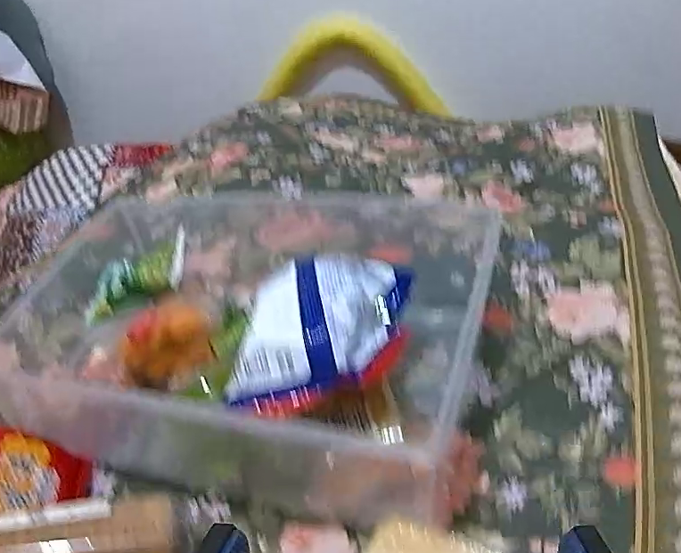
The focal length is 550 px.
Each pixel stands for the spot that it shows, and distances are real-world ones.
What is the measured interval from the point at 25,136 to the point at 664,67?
5.759ft

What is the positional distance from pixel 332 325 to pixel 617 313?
18.2 centimetres

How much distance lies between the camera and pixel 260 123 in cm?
62.7

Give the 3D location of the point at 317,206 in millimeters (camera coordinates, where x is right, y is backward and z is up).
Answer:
(-13, -311, 40)

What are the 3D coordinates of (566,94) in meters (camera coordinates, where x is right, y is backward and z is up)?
(0.562, -1.302, 0.500)

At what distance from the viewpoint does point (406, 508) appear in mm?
193

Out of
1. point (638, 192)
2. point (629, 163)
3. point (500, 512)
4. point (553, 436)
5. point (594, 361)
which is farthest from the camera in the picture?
point (629, 163)

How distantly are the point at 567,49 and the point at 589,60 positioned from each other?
0.064 m

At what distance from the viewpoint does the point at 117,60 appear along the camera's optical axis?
1.453 metres

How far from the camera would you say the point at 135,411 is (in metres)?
0.207

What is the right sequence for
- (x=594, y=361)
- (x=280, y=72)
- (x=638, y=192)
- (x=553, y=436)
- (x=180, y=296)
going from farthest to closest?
(x=280, y=72)
(x=638, y=192)
(x=180, y=296)
(x=594, y=361)
(x=553, y=436)

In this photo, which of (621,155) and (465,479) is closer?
(465,479)

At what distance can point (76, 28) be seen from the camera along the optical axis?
139.6cm

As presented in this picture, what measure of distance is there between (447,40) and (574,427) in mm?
1261

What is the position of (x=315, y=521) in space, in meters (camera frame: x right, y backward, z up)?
(-0.012, -0.221, -0.104)

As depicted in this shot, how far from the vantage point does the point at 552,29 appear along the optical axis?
1.211 metres

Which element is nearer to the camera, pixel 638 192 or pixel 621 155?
pixel 638 192

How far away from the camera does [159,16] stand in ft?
4.466

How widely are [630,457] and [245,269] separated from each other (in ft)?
0.856

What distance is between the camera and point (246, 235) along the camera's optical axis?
344mm

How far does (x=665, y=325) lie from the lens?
280mm

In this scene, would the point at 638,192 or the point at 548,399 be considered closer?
the point at 548,399

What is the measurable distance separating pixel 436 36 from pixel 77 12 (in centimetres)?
101.7
